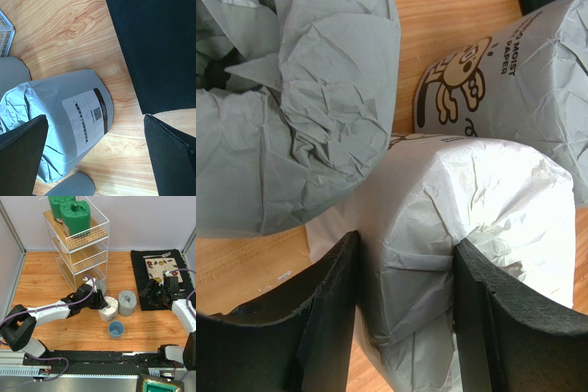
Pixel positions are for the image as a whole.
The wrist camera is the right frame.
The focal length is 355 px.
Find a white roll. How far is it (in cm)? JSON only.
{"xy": [488, 212], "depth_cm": 12.9}
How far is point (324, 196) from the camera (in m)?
0.094
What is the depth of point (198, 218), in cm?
8.2
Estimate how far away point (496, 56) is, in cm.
17.4
